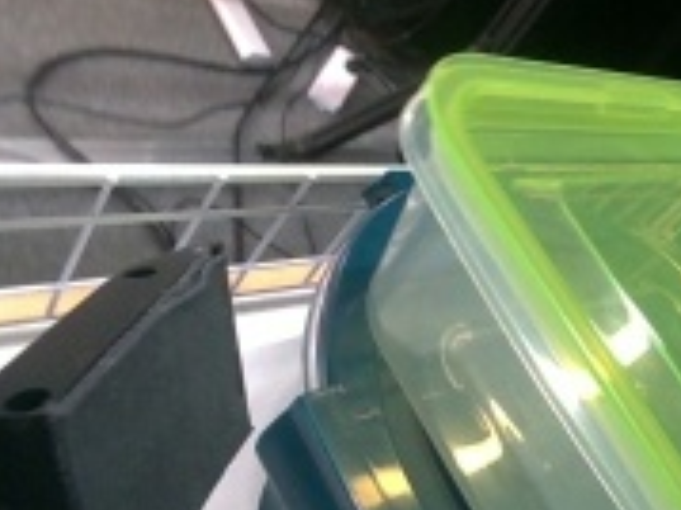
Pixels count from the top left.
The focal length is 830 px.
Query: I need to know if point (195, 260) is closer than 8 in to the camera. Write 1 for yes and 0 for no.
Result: 1
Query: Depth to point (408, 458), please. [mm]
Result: Close to 146 mm.
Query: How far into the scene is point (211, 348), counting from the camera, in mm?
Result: Looks like 101 mm.
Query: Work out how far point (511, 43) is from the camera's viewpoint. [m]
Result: Around 1.526 m.
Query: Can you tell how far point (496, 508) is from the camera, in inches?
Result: It's roughly 5.6 in from the lens.
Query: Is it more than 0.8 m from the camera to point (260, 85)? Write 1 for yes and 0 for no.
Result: 1
